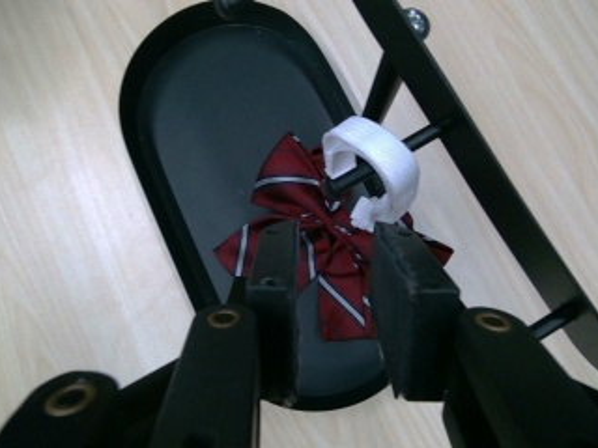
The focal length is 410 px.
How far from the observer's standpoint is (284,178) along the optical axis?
0.258 metres

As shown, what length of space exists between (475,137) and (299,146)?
15.1cm

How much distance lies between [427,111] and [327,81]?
18.6 centimetres

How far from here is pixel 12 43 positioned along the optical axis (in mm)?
323

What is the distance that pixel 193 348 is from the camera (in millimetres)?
62

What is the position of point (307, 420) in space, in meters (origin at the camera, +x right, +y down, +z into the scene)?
(0.006, 0.139, 0.286)

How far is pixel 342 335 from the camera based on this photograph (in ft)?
0.935

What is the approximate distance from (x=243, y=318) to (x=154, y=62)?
11.76 inches

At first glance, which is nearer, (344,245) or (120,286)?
(344,245)

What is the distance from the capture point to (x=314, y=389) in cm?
28.5

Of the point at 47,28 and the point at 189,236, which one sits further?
the point at 47,28

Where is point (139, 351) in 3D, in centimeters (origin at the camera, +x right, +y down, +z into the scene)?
(-11.5, 9.3, 29.1)

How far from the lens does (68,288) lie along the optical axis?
29.7cm

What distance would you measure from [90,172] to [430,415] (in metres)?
0.308

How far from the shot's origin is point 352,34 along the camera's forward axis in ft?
1.048

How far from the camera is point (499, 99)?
0.311m

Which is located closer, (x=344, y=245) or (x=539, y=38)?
(x=344, y=245)

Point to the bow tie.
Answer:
[322, 251]

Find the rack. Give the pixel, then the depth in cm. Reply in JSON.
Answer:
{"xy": [469, 155], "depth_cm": 12.0}
